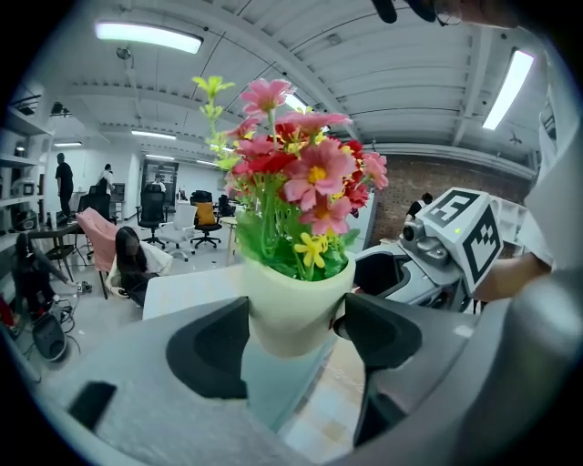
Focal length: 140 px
Question: How far from the camera would you say the spot at pixel (371,142) is, in metres? Format: JSON
Answer: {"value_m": 2.78}

Question: Which is closest to the camera between the spot at pixel (416,181) and the spot at pixel (335,105)? Format: JSON
Answer: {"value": "spot at pixel (335,105)"}

Question: So how far away from us is the spot at pixel (387,208) in this picture, in metres? Format: JSON
Answer: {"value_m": 2.60}

Question: Please verify whether the lens is less than 1m from the spot at pixel (414,188). Format: JSON
Answer: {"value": false}

Question: For this image, determine the depth of the spot at pixel (371,245). In metres, please. Format: JSON
Answer: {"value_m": 2.87}

Question: What's the depth to the spot at pixel (357,123), in metres? Format: JSON
Answer: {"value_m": 2.25}

Question: What's the 3D distance the spot at pixel (414,188) to the spot at pixel (371,245), in metres? Format: JSON
Answer: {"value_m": 1.51}

